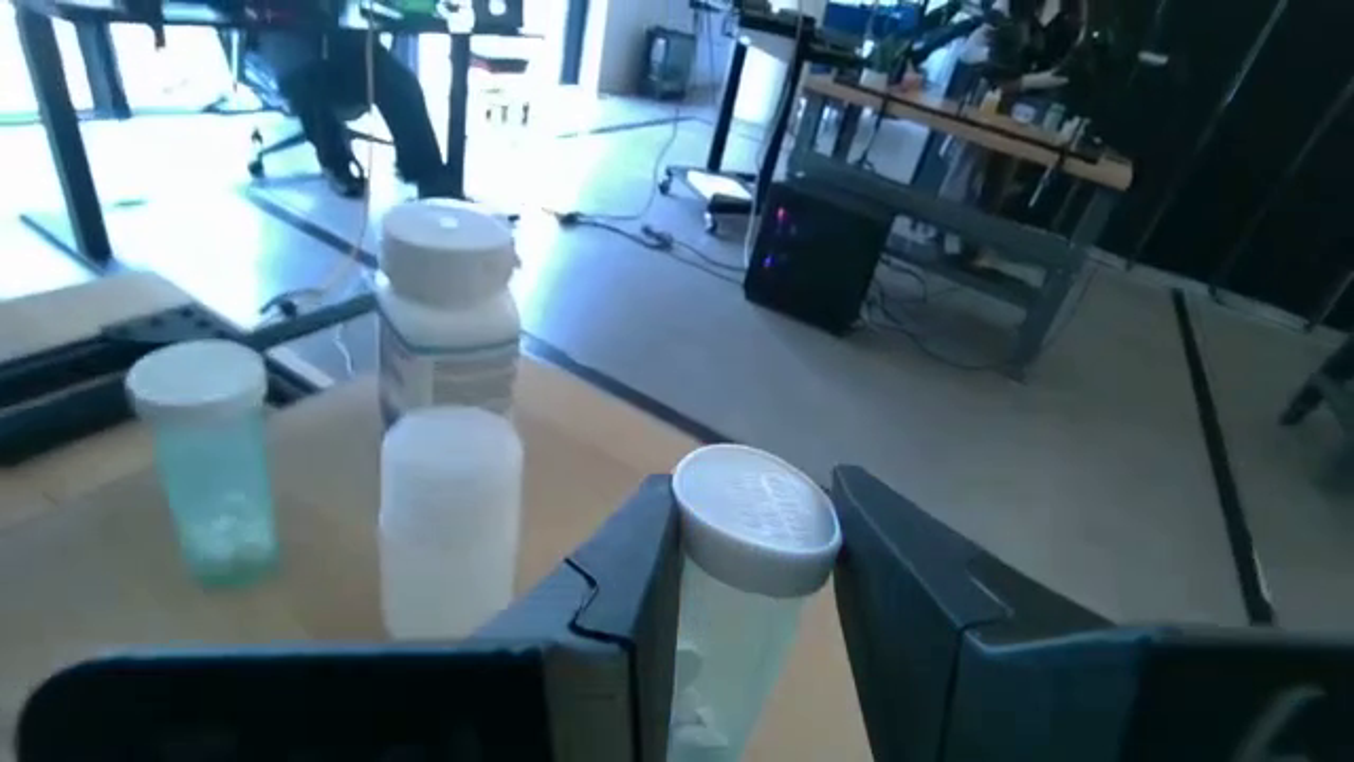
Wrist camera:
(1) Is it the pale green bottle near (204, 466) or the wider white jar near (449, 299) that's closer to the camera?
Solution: The pale green bottle is in front.
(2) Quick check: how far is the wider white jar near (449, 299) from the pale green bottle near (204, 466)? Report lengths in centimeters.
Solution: Roughly 7.6 centimeters in a straight line.
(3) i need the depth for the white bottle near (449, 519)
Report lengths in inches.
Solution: Estimated at 6.2 inches.
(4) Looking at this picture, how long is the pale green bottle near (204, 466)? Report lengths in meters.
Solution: Around 0.067 meters long.
